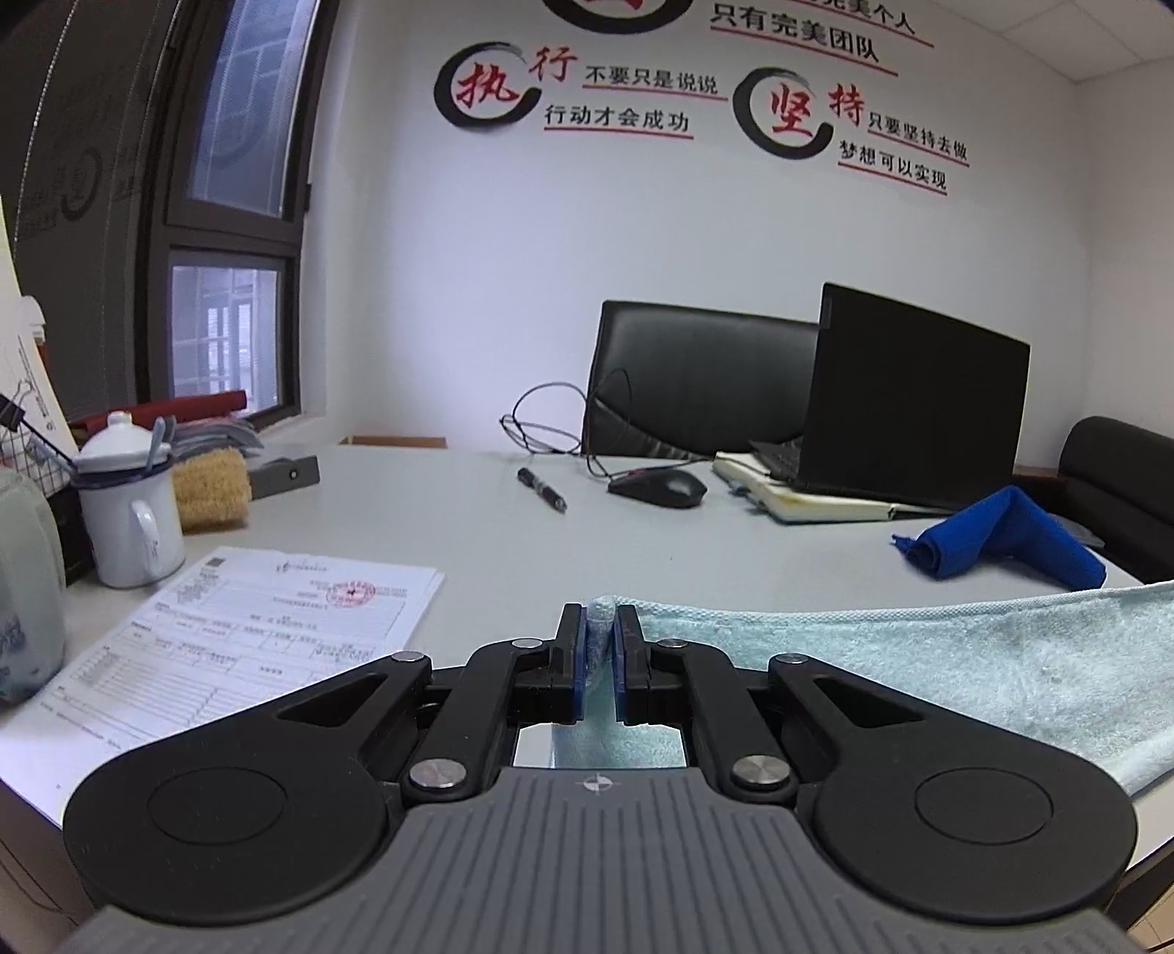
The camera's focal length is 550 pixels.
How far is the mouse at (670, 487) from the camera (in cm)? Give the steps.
True size ≈ 10.3 cm
Edges: (613, 479), (705, 492)
Apparent size = √((705 - 613)² + (492 - 479)²) = 93 px
Distance from the camera = focal length × true size / apparent size = 550 × 10.3 / 93 = 60.9 cm
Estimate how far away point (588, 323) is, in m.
1.801
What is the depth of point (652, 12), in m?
1.458
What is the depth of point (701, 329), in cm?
107.6
